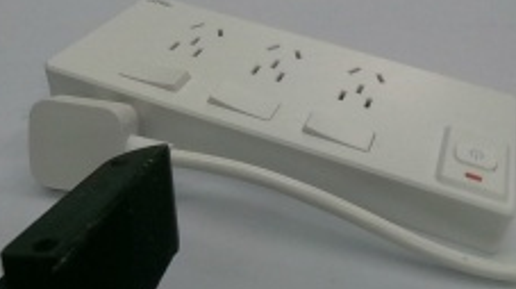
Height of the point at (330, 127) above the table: 1.0in
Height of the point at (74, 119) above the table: 1.1in
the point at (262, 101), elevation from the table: 1.0in
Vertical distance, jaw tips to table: 3.2in
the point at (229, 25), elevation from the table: 1.0in
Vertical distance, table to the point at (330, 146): 1.0in
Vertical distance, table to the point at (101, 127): 1.1in
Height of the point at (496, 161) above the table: 1.0in
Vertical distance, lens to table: 6.3in
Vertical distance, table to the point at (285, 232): 0.0in
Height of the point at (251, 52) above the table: 1.0in
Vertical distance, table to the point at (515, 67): 0.0in
